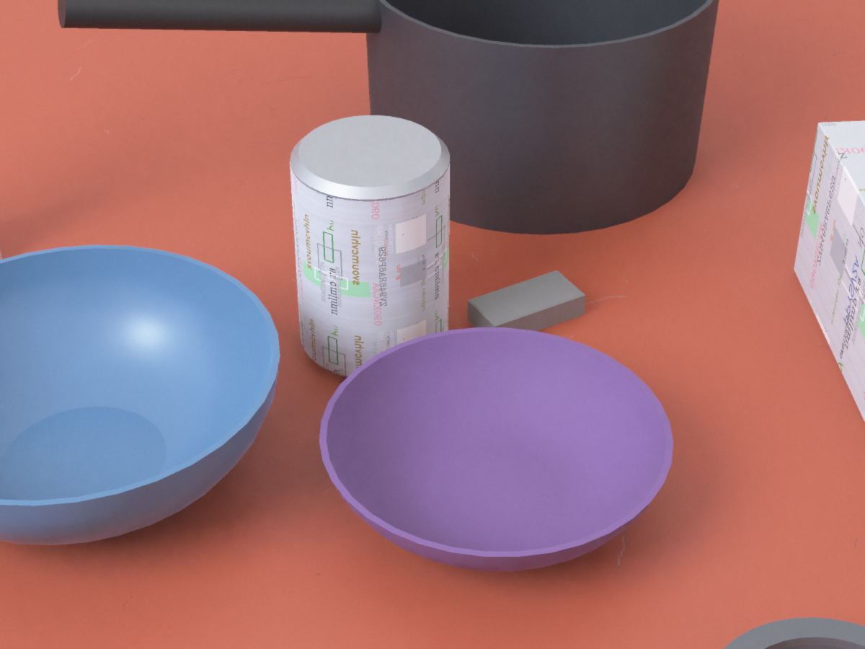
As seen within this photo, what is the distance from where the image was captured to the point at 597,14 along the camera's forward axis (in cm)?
99.2

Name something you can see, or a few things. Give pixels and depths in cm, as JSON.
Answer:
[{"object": "block", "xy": [528, 304], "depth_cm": 79.5}]

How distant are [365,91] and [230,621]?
455 mm

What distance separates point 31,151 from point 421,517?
398 mm

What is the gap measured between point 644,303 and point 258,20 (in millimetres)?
250

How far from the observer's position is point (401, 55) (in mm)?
847

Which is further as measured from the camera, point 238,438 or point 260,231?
point 260,231

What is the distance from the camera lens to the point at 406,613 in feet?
2.116

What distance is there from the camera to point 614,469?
698 millimetres

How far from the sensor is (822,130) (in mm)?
787

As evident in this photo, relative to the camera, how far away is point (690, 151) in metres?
0.901

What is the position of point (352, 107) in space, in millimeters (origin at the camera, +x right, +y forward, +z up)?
(-50, 991, 136)

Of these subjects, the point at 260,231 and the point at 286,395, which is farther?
the point at 260,231

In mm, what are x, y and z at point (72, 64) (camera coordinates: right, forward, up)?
(-236, 1037, 171)

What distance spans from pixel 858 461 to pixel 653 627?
0.146m

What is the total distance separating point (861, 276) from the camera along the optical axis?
73.9 cm

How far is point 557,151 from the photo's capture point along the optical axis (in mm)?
840
